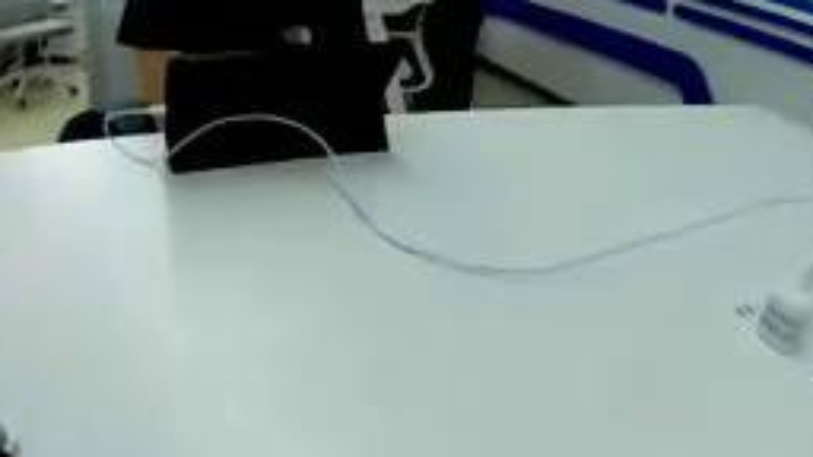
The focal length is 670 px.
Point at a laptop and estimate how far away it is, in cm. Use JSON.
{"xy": [325, 90], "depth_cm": 64.4}
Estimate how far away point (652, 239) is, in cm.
54.9
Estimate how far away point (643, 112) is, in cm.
92.4
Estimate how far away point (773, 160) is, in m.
0.787
